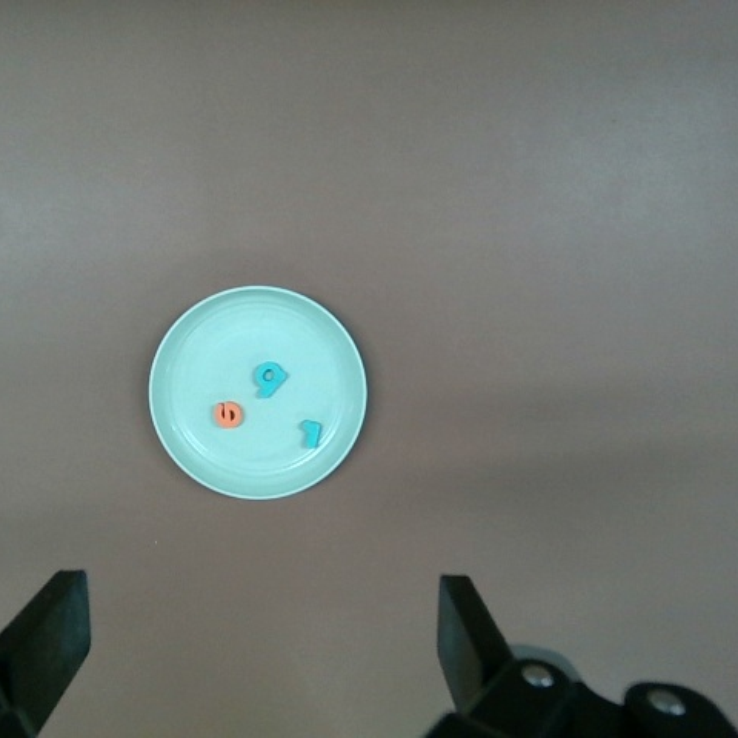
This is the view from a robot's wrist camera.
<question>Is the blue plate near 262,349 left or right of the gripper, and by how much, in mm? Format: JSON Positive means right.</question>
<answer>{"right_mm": -28}</answer>
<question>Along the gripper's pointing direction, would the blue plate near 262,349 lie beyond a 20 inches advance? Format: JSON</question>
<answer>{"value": false}</answer>
